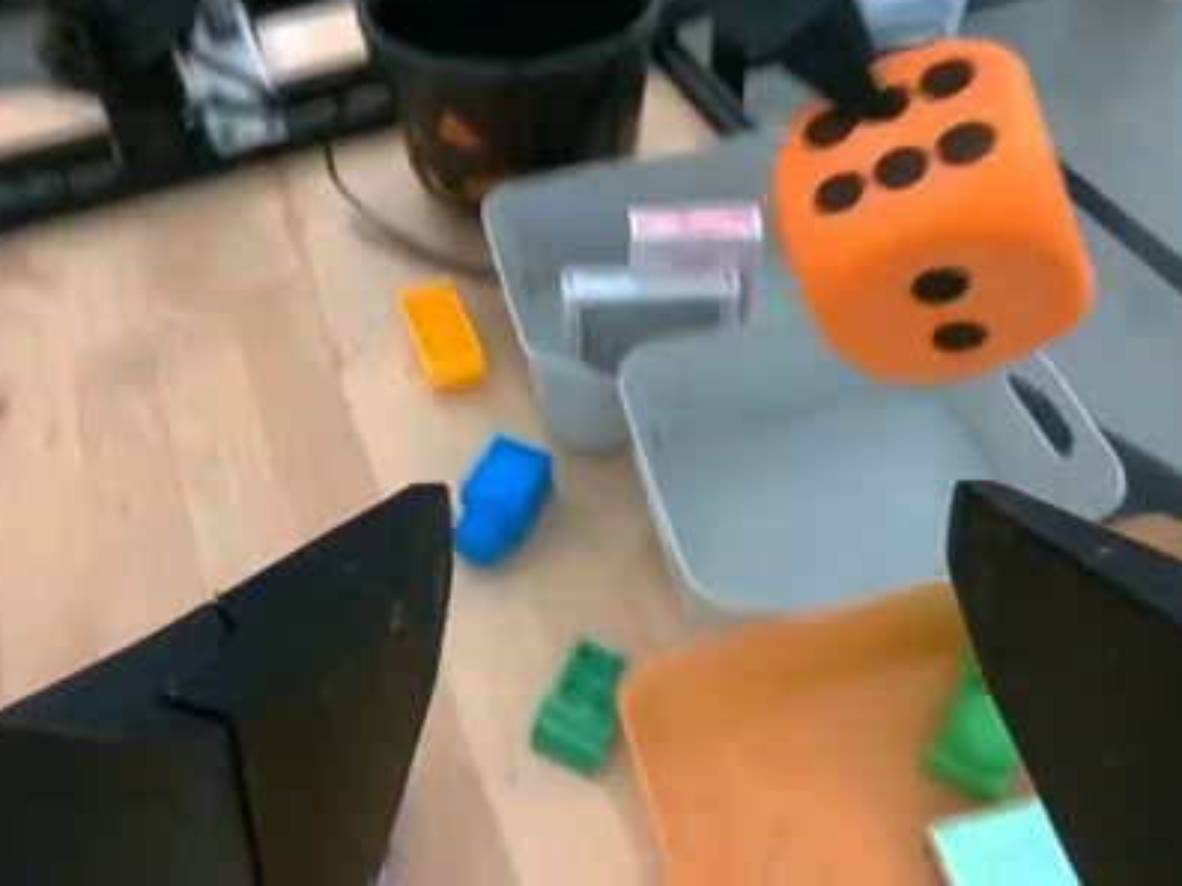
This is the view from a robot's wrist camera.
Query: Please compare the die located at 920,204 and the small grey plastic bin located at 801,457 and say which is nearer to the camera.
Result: the die
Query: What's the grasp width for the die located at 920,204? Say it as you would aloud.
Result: eight centimetres
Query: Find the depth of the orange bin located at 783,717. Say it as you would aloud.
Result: forty-two centimetres
